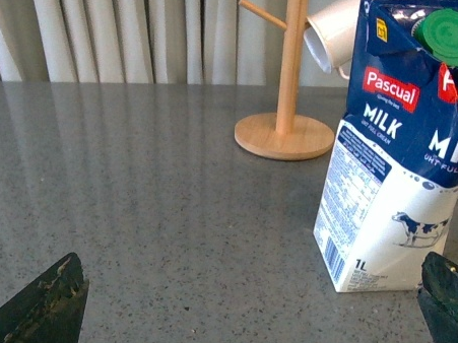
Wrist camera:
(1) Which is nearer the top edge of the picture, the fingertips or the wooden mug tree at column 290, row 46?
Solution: the wooden mug tree at column 290, row 46
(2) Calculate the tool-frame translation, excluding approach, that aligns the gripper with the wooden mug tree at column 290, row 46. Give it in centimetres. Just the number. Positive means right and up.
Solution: [+8.5, -3.5]
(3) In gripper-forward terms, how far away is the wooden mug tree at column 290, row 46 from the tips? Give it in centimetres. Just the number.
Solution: 39.6
